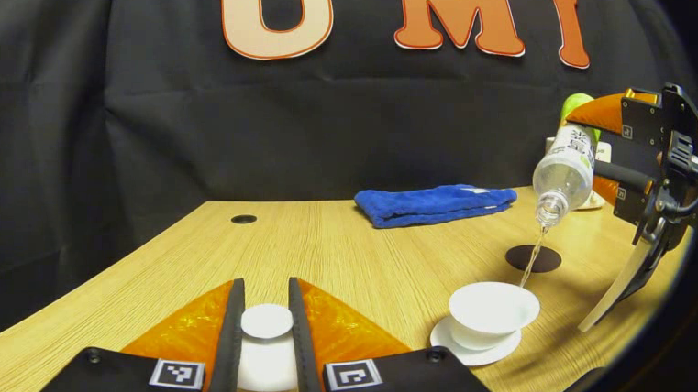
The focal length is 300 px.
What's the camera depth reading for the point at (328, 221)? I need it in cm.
65.4 cm
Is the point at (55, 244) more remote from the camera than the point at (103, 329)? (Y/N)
Y
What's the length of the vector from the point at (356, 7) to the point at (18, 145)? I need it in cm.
82.3 cm
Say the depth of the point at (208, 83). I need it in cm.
64.1 cm
